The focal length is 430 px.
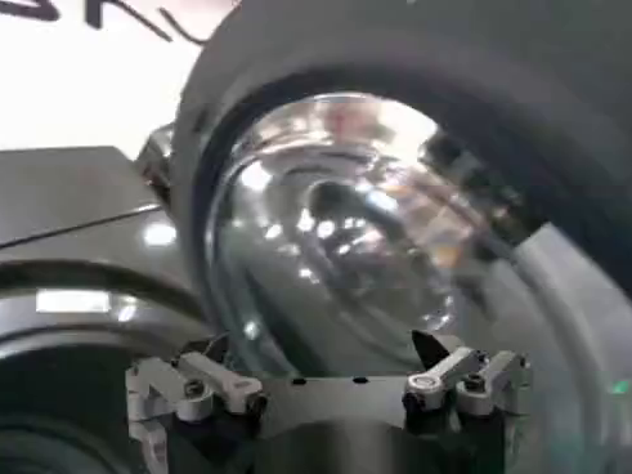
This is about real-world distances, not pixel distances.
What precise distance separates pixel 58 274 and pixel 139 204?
0.17m

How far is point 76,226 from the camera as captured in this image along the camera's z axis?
19.37 inches

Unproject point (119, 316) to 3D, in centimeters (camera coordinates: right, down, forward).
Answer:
(-21.1, 8.5, 44.8)

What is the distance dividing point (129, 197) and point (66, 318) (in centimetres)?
20.8

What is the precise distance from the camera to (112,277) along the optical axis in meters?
0.47

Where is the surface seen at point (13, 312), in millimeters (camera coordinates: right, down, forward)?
(-285, 71, 389)

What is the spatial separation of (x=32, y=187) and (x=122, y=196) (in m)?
0.11

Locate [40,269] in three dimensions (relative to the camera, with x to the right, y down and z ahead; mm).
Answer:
(-281, 34, 423)

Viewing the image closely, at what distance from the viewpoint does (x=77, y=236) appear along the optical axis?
482 mm

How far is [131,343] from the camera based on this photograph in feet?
1.45

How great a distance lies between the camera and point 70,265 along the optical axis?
0.45 meters

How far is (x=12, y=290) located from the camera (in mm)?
398

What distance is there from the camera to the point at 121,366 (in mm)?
436

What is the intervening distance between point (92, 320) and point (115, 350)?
0.04 m

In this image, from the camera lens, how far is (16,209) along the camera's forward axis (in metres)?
0.45

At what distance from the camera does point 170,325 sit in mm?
480

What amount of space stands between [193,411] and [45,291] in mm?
369
